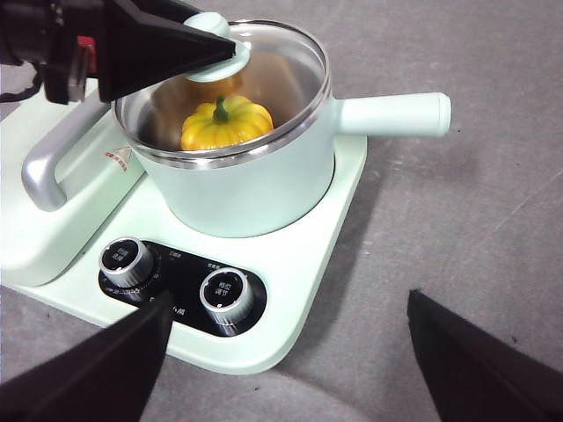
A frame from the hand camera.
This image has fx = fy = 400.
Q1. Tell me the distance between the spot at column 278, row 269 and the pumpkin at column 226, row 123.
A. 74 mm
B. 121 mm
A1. B. 121 mm

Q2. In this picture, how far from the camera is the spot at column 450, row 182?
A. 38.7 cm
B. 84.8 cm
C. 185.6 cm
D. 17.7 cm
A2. A. 38.7 cm

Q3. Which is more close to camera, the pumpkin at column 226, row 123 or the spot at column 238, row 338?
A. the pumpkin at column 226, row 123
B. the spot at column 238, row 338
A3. B. the spot at column 238, row 338

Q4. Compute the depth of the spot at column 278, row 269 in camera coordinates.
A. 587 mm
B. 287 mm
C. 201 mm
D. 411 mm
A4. B. 287 mm

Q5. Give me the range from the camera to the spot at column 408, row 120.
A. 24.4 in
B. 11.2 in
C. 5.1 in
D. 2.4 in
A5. B. 11.2 in

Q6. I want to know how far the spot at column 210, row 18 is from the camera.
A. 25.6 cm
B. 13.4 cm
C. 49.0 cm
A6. A. 25.6 cm

